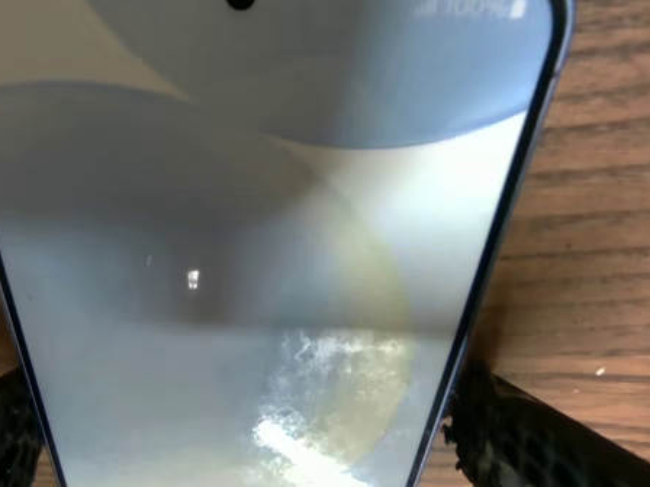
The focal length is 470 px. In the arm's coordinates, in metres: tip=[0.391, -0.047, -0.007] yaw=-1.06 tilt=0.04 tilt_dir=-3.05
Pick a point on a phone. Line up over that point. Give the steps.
Phone: at (247, 129)
Going straight down, the gripper lands at: (254, 393)
Gap right in the picture ≈ -0.002 m
Gap up in the picture ≈ 0.056 m
Picture right, in the arm's axes = (cos(yaw), sin(yaw)) = (cos(-1.06), sin(-1.06)) = (0.489, -0.872)
Picture up, in the arm's axes = (-sin(yaw), cos(yaw)) = (0.872, 0.489)
Move = gap right × picture right + gap up × picture up = -0.002 × (0.489, -0.872) + 0.056 × (0.872, 0.489) = (0.048, 0.029) m
Target = tip + move = (0.391, -0.047) + (0.048, 0.029) = (0.439, -0.018) m
Distance to move = √(0.048² + 0.029²) = 0.056 m
Lined up already (within 0.02 m)? 0.056 ≥ 0.02, so no
